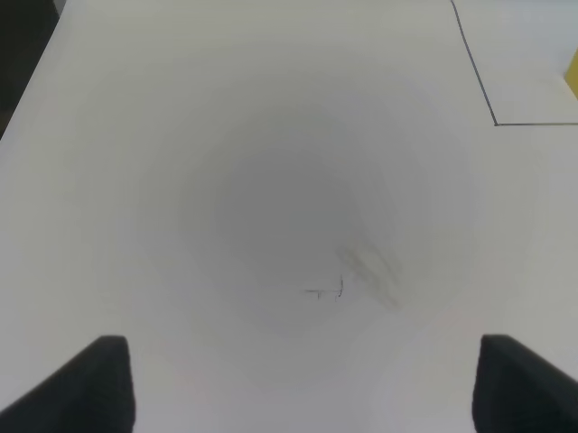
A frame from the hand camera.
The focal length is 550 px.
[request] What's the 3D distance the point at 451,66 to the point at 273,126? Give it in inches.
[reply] Roughly 7.8 inches
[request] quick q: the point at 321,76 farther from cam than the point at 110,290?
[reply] Yes
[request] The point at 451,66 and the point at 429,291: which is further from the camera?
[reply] The point at 451,66
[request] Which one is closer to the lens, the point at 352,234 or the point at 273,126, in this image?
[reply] The point at 352,234
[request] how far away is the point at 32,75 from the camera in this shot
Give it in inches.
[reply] Roughly 22.3 inches
